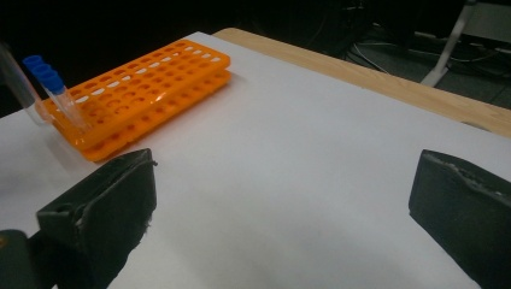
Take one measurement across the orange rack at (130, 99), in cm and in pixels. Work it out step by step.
Physical size ≈ 23.6 cm
Edges: (63, 134), (228, 58)
Apparent size = sqrt((228 - 63)^2 + (134 - 58)^2) = 182 px
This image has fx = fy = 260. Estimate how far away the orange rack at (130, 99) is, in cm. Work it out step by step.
Distance = focal length * physical size / apparent size = 260 * 23.6 / 182 = 33.7 cm
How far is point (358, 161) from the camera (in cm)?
29.9
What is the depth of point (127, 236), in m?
0.070
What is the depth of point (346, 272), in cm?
21.7
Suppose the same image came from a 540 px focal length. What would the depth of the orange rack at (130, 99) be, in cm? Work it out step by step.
Distance = focal length * physical size / apparent size = 540 * 23.6 / 182 = 70.0 cm
